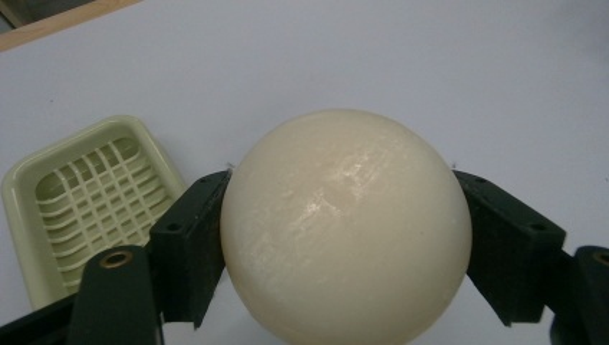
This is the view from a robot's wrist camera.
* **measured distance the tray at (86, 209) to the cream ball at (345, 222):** 18.4 centimeters
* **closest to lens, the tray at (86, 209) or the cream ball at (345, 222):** The cream ball
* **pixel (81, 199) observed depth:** 19.0 centimeters
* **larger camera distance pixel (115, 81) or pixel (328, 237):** Pixel (115, 81)
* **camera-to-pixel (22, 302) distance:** 17.7 centimeters
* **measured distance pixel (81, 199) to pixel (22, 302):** 6.4 centimeters
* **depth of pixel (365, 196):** 7.0 centimeters
